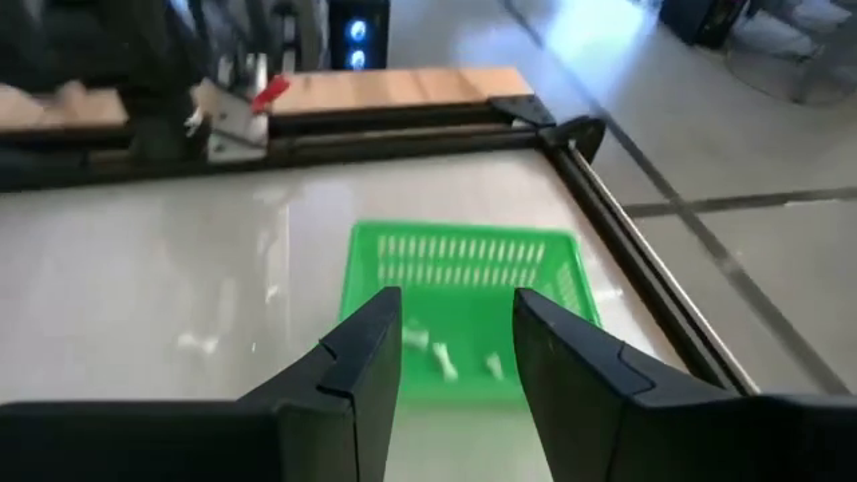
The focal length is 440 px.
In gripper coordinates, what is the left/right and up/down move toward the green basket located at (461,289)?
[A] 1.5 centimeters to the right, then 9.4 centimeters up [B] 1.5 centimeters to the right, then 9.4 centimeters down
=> [B] 1.5 centimeters to the right, then 9.4 centimeters down
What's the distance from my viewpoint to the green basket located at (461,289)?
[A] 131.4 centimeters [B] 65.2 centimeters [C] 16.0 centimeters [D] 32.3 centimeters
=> [D] 32.3 centimeters
